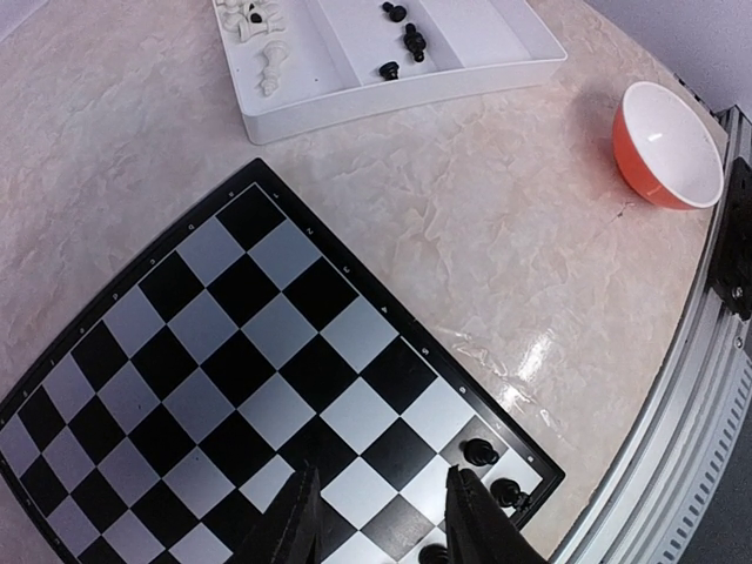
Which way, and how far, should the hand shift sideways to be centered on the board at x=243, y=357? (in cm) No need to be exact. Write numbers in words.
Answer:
Seven centimetres to the left.
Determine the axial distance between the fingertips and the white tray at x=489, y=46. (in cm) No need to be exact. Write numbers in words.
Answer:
Thirty-two centimetres.
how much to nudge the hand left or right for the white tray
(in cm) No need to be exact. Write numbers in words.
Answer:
Ten centimetres to the right.
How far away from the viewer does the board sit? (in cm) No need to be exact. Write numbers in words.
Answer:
Twenty-two centimetres.
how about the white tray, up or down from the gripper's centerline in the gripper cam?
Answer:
Up.
